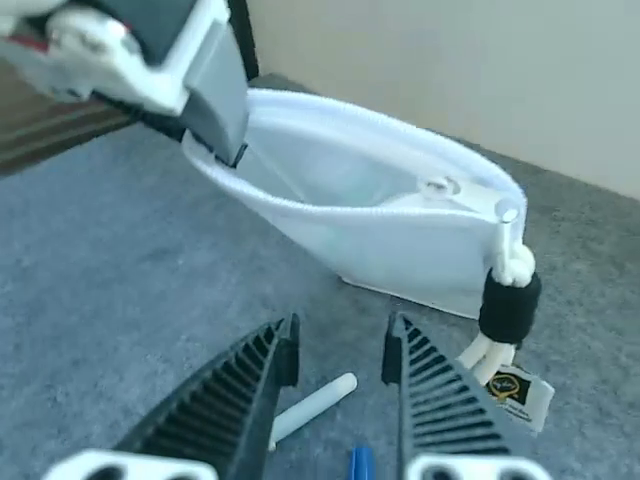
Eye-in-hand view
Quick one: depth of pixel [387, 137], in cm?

15.0 centimeters

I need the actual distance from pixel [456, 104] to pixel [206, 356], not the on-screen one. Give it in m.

0.380 meters

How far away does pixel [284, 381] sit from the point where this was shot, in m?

0.120 meters

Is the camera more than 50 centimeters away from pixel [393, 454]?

no

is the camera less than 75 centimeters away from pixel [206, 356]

yes

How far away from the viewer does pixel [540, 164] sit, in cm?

47.0 centimeters

